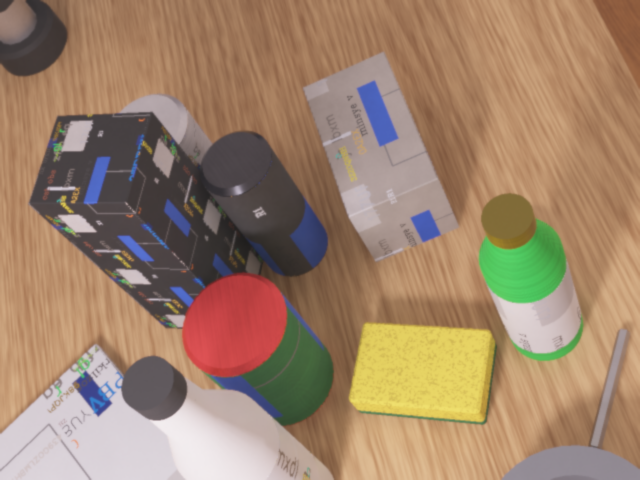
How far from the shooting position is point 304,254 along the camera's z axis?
799 millimetres

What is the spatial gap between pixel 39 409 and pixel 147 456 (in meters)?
0.108

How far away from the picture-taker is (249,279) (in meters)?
0.704

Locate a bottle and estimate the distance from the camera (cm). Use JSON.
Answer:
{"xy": [215, 428], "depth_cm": 58.7}

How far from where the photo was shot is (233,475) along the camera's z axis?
606 mm

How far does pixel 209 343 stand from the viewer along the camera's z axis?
691 mm

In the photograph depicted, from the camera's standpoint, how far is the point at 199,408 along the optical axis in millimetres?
570

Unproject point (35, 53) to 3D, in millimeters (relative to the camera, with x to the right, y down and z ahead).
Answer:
(-269, -176, 1001)

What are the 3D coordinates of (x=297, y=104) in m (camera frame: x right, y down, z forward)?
(-0.019, -0.116, 0.905)

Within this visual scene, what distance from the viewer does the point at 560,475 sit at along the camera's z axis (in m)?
0.642

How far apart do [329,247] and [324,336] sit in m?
0.075

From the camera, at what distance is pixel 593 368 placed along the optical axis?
0.716 meters

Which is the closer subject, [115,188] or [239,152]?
[115,188]

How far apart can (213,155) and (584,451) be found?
312mm

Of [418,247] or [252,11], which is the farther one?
[252,11]

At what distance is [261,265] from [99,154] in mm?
203

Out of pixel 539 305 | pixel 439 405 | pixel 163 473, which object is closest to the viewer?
pixel 539 305

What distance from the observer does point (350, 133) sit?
30.73 inches
